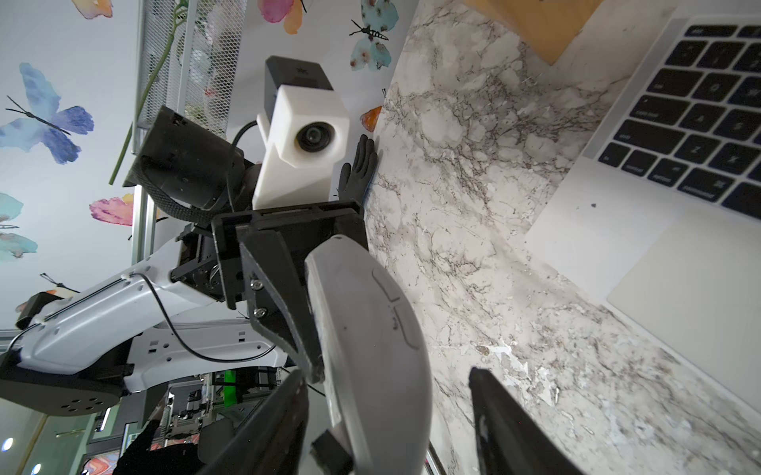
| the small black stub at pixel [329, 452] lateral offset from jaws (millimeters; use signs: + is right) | -21 |
